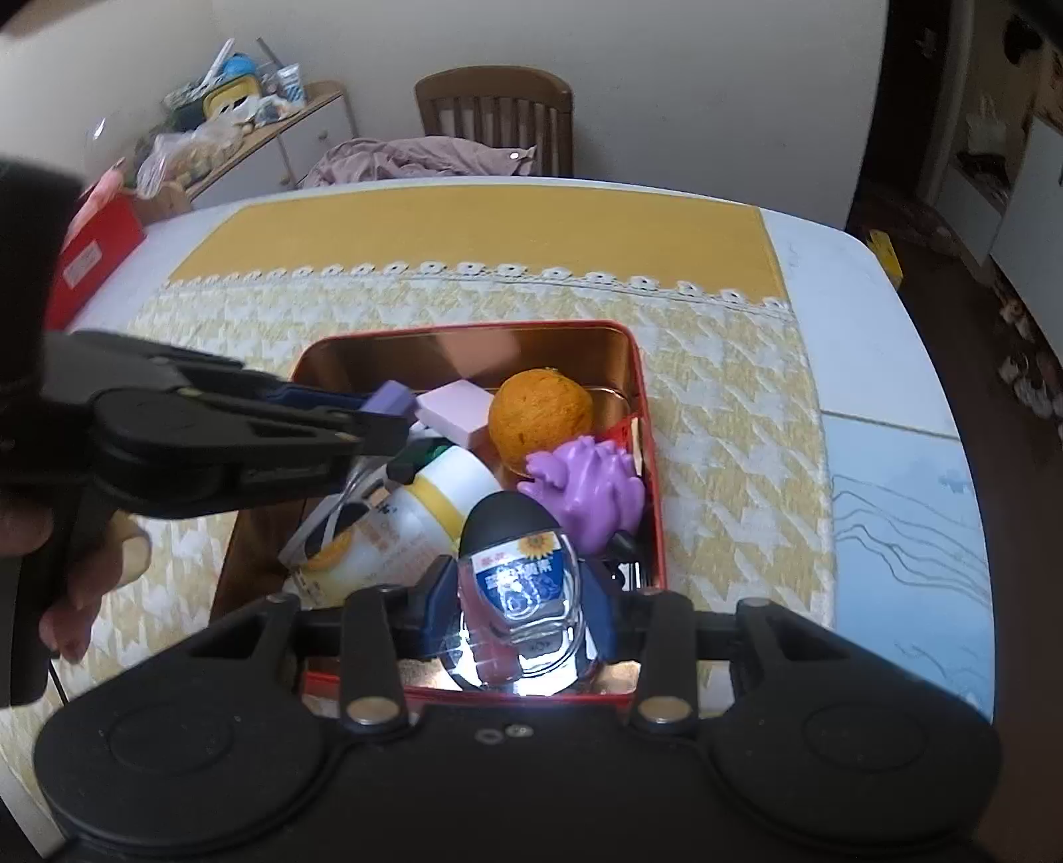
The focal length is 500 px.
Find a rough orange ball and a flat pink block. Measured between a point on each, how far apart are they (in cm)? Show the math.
Rough orange ball: at (540, 414), depth ≈ 22.3 cm
Flat pink block: at (456, 409), depth ≈ 26.1 cm
Offset in the image plane ≈ 4.3 cm
Depth offset = 26.1 - 22.3 = 3.8 cm
Total distance = √(offset in the image plane² + depth offset²) = √(4.3² + 3.8²) = 5.7 cm
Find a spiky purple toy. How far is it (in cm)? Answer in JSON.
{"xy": [588, 491], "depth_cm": 18.8}
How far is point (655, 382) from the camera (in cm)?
30.1
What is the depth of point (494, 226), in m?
0.426
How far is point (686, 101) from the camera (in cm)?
85.5
